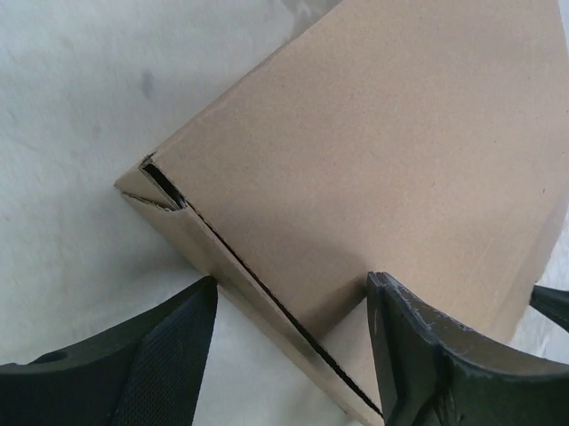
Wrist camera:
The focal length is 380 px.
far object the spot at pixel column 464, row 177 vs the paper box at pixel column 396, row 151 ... The spot at pixel column 464, row 177.
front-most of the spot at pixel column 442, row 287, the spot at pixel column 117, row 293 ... The spot at pixel column 117, row 293.
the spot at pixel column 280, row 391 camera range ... 20.9 cm.
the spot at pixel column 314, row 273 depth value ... 14.0 cm.
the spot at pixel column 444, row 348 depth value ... 7.4 cm.
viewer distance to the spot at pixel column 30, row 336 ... 14.3 cm.
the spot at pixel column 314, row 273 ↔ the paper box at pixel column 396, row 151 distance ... 6.4 cm.
